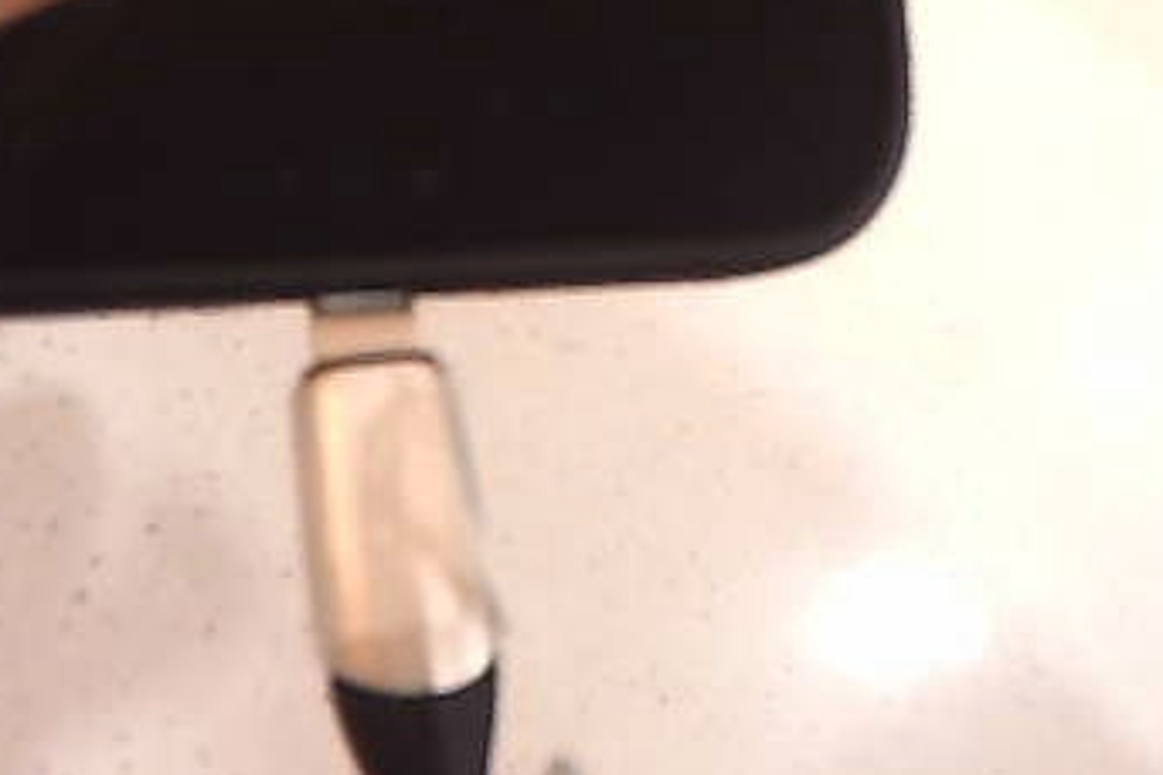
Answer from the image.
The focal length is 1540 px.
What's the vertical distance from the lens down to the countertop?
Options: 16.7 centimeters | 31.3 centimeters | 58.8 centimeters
16.7 centimeters
